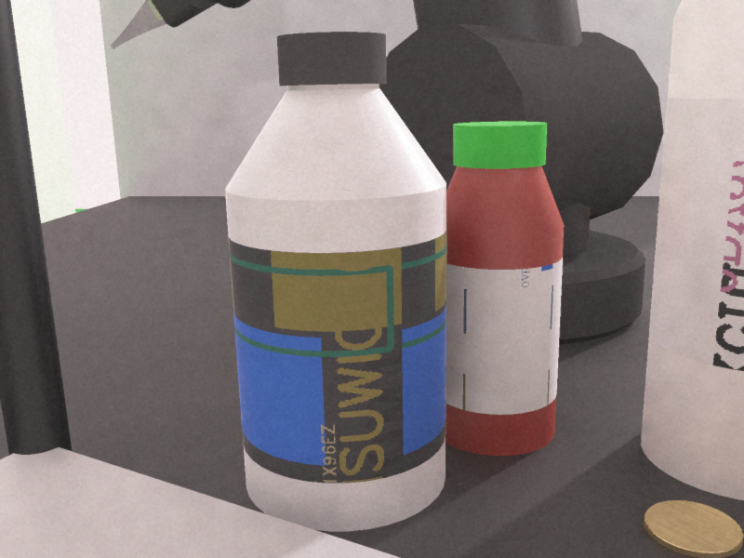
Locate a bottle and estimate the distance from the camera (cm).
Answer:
(339, 296), 18.8 cm

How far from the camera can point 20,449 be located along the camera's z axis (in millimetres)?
228

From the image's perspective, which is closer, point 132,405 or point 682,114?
point 682,114

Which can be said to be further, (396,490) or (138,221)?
(138,221)

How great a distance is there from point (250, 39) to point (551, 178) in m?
0.581

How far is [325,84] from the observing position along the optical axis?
7.51 inches

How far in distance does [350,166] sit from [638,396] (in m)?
0.169

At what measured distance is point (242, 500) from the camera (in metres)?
0.221

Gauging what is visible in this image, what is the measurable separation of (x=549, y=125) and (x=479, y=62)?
41mm

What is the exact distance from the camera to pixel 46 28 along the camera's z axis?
5.061 feet

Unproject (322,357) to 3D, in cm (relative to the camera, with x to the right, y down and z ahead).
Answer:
(-1.3, 2.1, 19.2)

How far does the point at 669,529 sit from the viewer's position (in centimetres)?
19.9

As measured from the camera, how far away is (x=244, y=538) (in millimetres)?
183

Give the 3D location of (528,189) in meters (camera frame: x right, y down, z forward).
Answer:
(0.049, -0.028, 0.229)

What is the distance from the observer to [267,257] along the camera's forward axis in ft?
0.624

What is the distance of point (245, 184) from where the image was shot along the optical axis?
0.636ft

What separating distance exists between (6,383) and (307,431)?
97 millimetres

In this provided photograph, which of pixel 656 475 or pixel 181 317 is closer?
pixel 656 475
